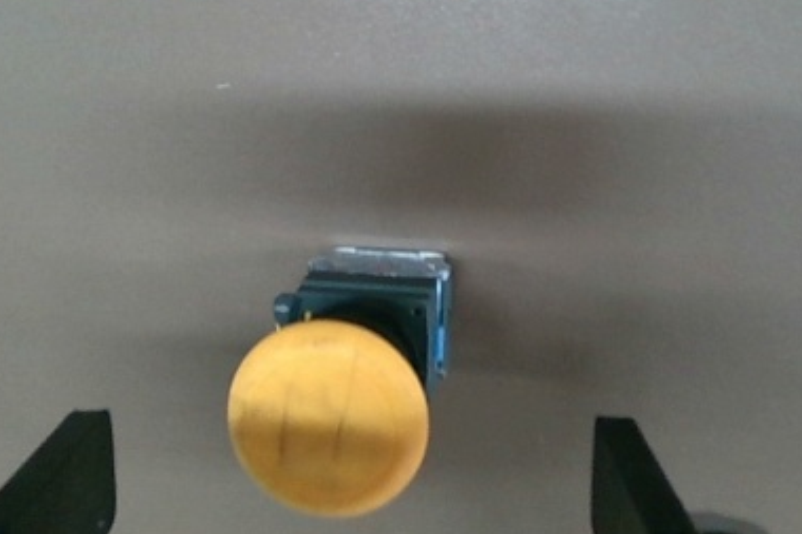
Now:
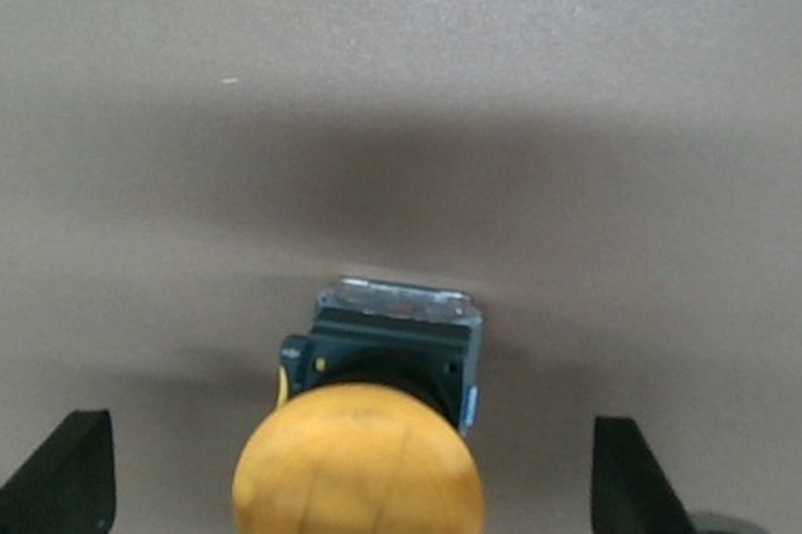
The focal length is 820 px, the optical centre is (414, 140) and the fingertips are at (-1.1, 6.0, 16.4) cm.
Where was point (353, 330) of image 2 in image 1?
[335, 286]
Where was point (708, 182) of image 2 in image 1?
[645, 138]
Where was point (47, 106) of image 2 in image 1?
[73, 122]
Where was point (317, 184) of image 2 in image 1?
[304, 169]
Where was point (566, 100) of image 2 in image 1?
[512, 76]
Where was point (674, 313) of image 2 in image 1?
[625, 255]
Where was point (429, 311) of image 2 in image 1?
[404, 268]
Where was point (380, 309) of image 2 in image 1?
[362, 269]
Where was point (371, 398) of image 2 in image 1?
[328, 329]
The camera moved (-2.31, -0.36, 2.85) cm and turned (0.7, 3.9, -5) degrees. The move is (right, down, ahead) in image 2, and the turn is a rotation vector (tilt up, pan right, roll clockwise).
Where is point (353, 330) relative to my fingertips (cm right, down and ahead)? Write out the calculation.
In image 1: (335, 286)
Lens distortion: small
Corrected for the turn = (335, 286) rotated by (-0.7, -3.9, 5) degrees = (265, 288)
Shift in x = 265 − 353 = -88 px
Pixels from centre = 265 − 414 = -149 px
Depth = (focal length × move right − pixels from centre × move ahead) ÷ shift = (820 × (-2.31) − (-149) × 2.85) ÷ (-88) = (-1894.2 − (-424.65)) ÷ (-88) = -1469.55 ÷ (-88) = 16.7 cm
Right of the camera = (x − centre x) × depth ÷ focal length = (353 − 414) × 16.7 ÷ 820 = -1.2 cm
Down from the camera = (y − centre y) × depth ÷ focal length = (330 − 140) × 16.7 ÷ 820 = 3.9 cm
Offset = (right, down, depth) − fingertips = (-1.2, 3.9, 16.7) − (-1.1, 6.0, 16.4) = (-0.1, -2.1, 0.3) cm
Would closing now pinch that exact spot? no
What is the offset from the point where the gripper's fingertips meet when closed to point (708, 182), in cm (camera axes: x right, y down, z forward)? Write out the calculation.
In image 1: (645, 138)
Lens distortion: small
Corrected for the turn = (645, 138) rotated by (-0.7, -3.9, 5) degrees = (585, 165)
Shift in x = 585 − 708 = -123 px
Pixels from centre = 585 − 414 = 171 px
Depth = (focal length × move right − pixels from centre × move ahead) ÷ shift = (820 × (-2.31) − 171 × 2.85) ÷ (-123) = (-1894.2 − 487.35) ÷ (-123) = -2381.55 ÷ (-123) = 19.4 cm
Right of the camera = (x − centre x) × depth ÷ focal length = (708 − 414) × 19.4 ÷ 820 = 7.0 cm
Down from the camera = (y − centre y) × depth ÷ focal length = (182 − 140) × 19.4 ÷ 820 = 1.0 cm
Offset = (right, down, depth) − fingertips = (7.0, 1.0, 19.4) − (-1.1, 6.0, 16.4) = (8.1, -5.0, 3.0) cm
Would closing now pinch that exact spot? no
